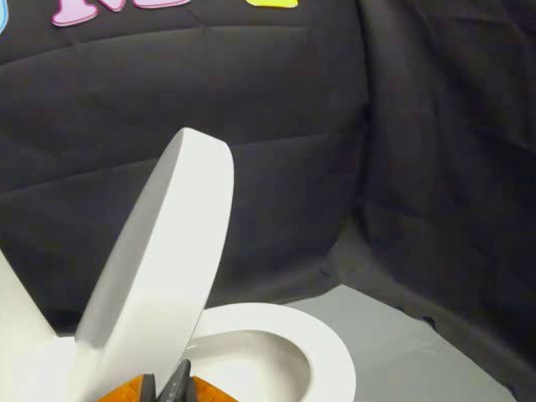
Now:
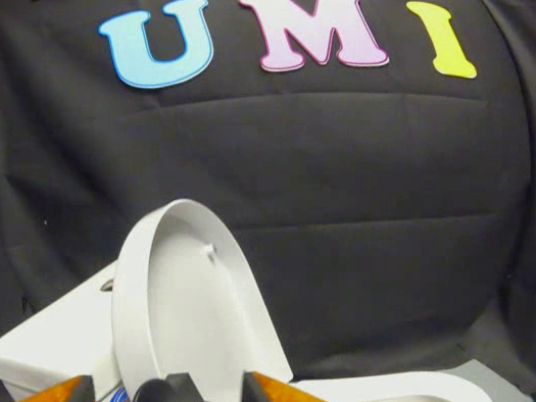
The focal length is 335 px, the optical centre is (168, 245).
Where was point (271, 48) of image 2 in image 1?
[64, 5]
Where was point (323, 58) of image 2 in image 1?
[117, 6]
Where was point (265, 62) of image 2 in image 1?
[57, 18]
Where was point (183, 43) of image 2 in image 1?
out of view
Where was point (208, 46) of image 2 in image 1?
[4, 13]
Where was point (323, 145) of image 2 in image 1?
[113, 88]
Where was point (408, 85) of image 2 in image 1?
[212, 19]
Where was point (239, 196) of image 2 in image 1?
[35, 151]
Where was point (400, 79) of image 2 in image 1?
[203, 14]
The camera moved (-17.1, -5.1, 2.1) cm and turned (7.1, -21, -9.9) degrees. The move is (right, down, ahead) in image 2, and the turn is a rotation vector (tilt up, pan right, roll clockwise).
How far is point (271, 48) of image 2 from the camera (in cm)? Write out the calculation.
In image 1: (64, 5)
Lens distortion: too large to triangulate
Estimated depth: about 68.4 cm
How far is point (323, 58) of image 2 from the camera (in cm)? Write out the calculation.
In image 1: (117, 6)
Lens distortion: too large to triangulate
Estimated depth: about 65.3 cm
